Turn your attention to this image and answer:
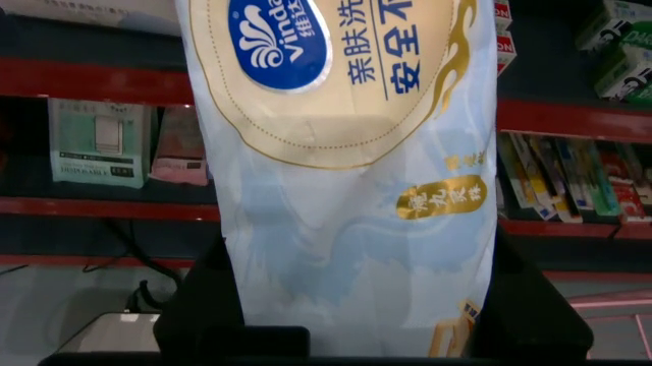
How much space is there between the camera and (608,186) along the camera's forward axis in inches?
32.37

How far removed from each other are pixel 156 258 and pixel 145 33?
2.844 ft

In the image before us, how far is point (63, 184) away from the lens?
69.3cm

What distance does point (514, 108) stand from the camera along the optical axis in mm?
380

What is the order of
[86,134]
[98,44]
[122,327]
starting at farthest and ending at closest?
1. [122,327]
2. [86,134]
3. [98,44]

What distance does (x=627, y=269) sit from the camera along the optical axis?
3.779ft

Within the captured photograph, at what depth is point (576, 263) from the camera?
1143 mm

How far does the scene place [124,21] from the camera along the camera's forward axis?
317mm

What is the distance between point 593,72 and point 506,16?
141 millimetres

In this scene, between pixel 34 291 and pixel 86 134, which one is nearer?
pixel 86 134

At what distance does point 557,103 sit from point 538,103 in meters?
0.025

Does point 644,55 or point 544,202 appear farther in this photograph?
point 544,202

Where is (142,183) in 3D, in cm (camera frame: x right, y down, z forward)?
(-38.1, -0.2, 70.5)

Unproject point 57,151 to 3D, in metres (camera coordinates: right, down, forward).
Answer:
(-0.530, -0.066, 0.667)

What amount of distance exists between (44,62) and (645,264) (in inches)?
66.24

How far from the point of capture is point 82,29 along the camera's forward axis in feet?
1.112

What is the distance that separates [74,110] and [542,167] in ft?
3.426

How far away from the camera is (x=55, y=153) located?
66.6cm

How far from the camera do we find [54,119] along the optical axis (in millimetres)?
656

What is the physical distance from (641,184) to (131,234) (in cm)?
142.6

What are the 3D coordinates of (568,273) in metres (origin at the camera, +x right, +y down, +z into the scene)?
(0.844, 0.306, 1.134)

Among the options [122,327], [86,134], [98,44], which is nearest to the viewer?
[98,44]

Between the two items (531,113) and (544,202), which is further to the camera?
(544,202)
